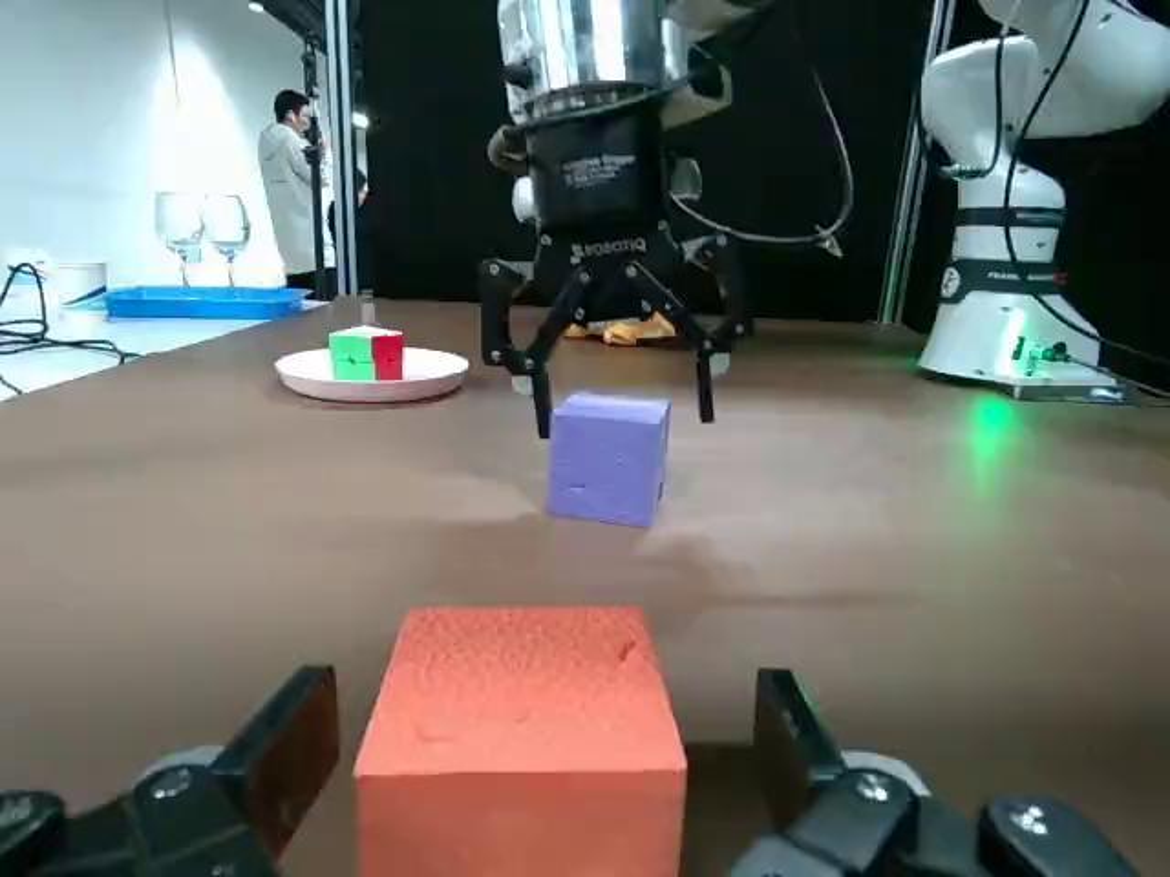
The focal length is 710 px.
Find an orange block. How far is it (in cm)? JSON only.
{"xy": [521, 733], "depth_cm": 13.7}
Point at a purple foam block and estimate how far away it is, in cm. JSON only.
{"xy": [607, 459], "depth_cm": 39.0}
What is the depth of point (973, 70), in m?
0.811
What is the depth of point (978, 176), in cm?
82.9
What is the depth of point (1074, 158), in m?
0.822
